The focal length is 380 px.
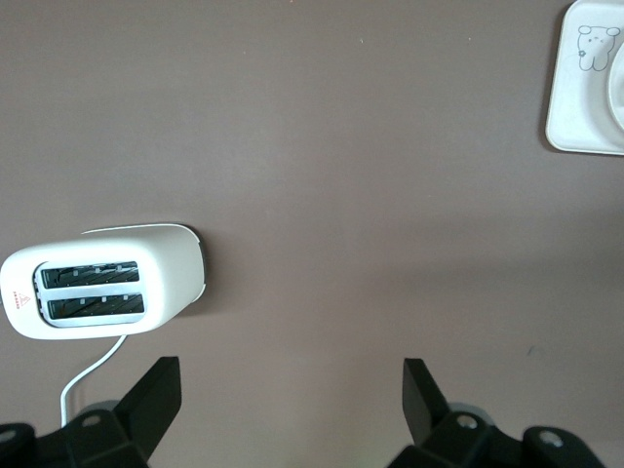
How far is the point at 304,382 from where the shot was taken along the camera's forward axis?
655 millimetres

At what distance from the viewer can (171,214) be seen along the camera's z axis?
624 millimetres

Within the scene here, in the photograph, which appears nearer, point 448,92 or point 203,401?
point 448,92

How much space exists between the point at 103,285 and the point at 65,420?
370 millimetres

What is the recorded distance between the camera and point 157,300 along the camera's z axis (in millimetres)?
478

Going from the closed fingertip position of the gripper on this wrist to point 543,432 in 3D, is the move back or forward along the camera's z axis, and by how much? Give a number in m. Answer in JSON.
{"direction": "back", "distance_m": 0.066}

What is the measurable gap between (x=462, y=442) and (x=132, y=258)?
0.460 meters

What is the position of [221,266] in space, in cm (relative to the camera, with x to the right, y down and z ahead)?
(-15.6, 4.8, 63.3)

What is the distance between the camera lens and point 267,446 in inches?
26.54

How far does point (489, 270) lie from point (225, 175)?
1.501 ft

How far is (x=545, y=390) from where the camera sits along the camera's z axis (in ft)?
2.099

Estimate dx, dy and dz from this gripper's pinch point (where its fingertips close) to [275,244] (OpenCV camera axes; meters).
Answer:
(-0.055, -0.052, 0.460)

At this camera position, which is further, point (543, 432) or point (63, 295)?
point (63, 295)

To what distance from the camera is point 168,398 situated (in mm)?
141

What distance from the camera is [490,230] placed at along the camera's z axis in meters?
0.608

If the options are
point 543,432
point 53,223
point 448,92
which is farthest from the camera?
point 53,223

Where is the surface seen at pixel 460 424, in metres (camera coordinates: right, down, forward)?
(0.040, 0.052, 0.104)

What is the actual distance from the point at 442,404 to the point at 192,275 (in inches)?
19.87

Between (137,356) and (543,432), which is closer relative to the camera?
(543,432)

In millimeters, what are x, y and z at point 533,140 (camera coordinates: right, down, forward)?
(342, -152, 586)

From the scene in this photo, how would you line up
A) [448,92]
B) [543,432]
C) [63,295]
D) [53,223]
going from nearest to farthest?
1. [543,432]
2. [63,295]
3. [448,92]
4. [53,223]

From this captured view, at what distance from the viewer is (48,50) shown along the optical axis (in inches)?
23.42

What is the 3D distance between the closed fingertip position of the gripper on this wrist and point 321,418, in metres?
0.561

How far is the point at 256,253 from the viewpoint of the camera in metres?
0.627

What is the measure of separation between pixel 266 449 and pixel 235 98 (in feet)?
1.993

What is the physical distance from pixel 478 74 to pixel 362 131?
19.6 cm

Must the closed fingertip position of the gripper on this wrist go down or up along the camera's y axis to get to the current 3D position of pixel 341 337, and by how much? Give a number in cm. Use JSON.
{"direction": "down", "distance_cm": 10.7}
